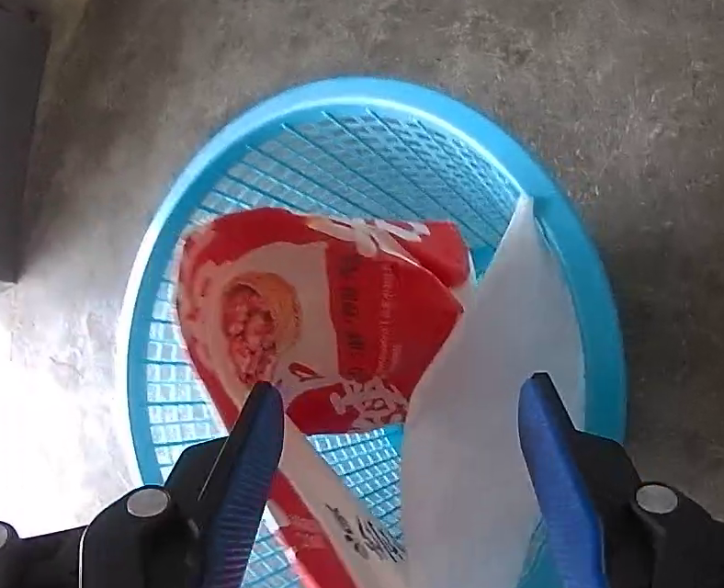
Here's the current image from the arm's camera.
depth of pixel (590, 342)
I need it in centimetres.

14.5cm

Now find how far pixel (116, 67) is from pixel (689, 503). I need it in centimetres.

87.8cm

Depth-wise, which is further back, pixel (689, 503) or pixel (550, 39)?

pixel (550, 39)

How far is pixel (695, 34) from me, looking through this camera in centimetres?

30.5cm

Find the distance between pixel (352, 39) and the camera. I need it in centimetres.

47.8cm

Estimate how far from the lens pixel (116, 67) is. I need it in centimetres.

74.8cm

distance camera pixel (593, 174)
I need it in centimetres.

34.4cm

